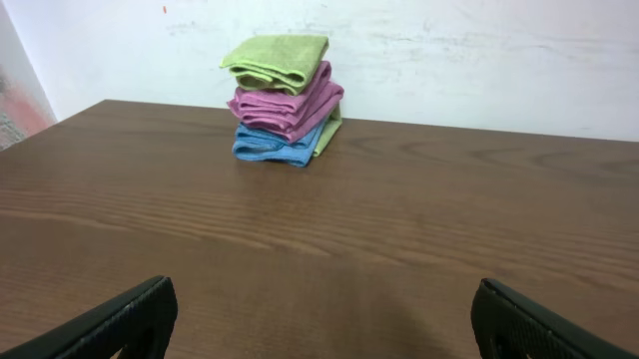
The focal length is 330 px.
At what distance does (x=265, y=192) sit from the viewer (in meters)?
0.412

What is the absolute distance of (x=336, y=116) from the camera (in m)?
0.582

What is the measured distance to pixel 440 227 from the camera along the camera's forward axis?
0.366 m

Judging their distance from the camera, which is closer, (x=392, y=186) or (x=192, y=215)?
(x=192, y=215)

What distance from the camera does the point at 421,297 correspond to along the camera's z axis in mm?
288

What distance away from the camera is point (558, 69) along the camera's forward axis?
0.547 metres

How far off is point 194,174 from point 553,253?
441 millimetres

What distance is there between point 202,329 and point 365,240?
0.177 meters

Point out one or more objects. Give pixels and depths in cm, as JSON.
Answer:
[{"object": "bright blue folded cloth", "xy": [268, 146], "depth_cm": 45.9}, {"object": "purple folded cloth", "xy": [291, 104], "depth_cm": 42.3}]

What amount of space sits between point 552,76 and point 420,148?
272mm

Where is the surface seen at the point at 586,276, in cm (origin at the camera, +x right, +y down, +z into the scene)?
(25.8, 9.4, 31.3)

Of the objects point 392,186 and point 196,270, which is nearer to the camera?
point 196,270

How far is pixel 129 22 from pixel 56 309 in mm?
560

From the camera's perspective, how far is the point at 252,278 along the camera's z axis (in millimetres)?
301

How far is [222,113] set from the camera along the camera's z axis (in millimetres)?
623

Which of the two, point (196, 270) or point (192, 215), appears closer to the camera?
point (196, 270)

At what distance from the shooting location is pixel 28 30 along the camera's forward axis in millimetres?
664

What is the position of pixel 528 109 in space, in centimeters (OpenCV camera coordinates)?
(37.7, -12.9, 58.6)
